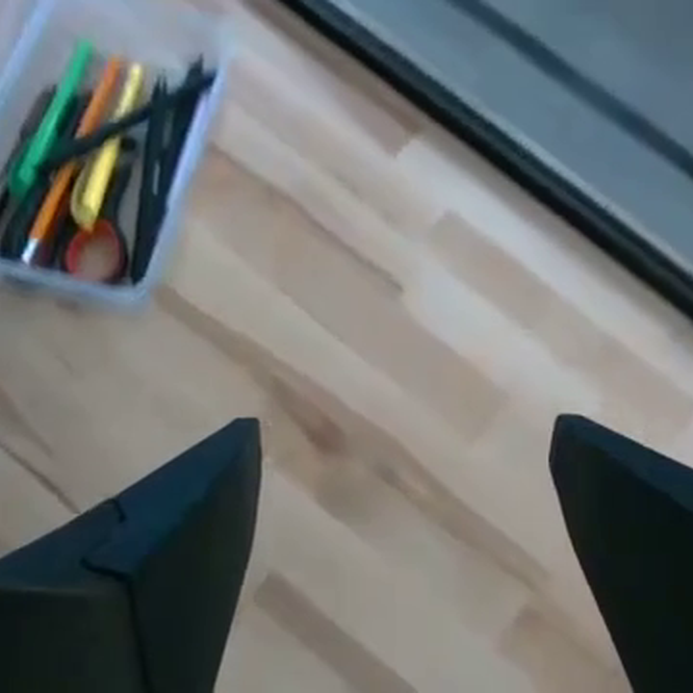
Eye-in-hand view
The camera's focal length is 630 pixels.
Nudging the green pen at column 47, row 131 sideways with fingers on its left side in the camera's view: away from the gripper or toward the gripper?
toward the gripper
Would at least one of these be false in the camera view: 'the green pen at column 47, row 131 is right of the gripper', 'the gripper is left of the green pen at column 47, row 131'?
yes
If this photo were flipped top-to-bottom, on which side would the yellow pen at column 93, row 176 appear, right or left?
left
